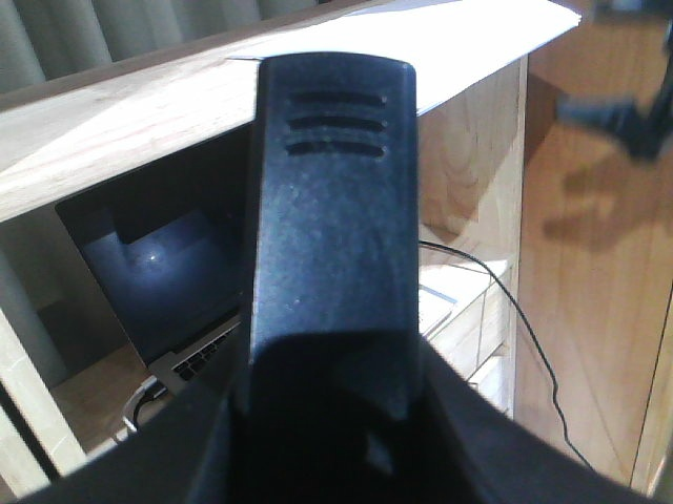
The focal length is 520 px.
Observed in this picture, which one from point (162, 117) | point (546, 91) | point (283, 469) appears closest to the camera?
point (283, 469)

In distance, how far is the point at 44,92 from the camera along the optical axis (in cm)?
47.4

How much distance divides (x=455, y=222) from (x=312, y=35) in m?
0.388

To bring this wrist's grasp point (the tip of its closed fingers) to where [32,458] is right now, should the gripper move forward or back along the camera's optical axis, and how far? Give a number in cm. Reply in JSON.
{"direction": "forward", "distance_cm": 19.2}

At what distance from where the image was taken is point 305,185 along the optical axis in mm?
94

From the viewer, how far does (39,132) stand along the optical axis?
1.165ft

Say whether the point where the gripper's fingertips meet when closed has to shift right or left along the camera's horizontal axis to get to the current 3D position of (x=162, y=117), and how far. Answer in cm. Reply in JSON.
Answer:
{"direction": "left", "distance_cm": 11.0}

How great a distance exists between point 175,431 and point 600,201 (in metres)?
0.822

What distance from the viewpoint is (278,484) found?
61 mm

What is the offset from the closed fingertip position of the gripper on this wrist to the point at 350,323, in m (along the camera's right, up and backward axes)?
(0.004, 0.015, 0.036)

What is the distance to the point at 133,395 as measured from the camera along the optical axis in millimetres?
595

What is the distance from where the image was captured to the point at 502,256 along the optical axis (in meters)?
0.744

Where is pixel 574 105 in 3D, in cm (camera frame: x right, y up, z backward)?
(21.4, 10.7, -44.3)

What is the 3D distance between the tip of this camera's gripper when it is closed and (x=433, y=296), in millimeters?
579

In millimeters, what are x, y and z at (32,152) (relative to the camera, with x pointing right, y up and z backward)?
(-175, 47, -313)

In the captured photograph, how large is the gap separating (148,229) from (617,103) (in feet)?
1.628

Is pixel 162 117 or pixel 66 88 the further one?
pixel 66 88

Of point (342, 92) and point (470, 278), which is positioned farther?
point (470, 278)

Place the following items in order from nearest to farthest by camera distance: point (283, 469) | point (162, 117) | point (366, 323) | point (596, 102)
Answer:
point (283, 469)
point (366, 323)
point (162, 117)
point (596, 102)

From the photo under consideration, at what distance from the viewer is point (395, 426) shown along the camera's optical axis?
0.251 feet

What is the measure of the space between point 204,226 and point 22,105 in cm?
25.9

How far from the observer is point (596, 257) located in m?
0.814

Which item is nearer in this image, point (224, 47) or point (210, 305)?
point (224, 47)

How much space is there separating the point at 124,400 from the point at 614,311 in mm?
738

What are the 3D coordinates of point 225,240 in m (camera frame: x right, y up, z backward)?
(-0.128, -0.014, -0.677)

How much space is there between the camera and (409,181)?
0.095m
